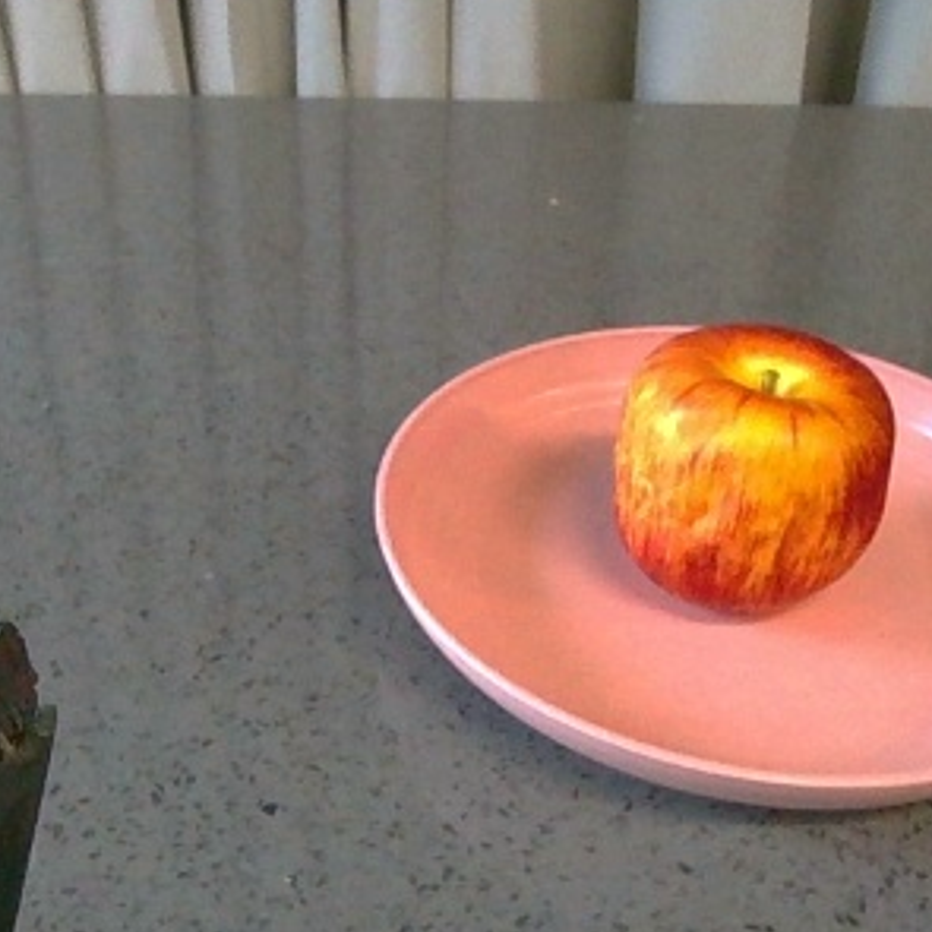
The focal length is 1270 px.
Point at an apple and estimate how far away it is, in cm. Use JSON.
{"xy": [753, 466], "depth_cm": 29.1}
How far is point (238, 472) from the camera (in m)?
0.391
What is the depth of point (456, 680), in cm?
31.1
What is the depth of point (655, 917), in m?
0.252
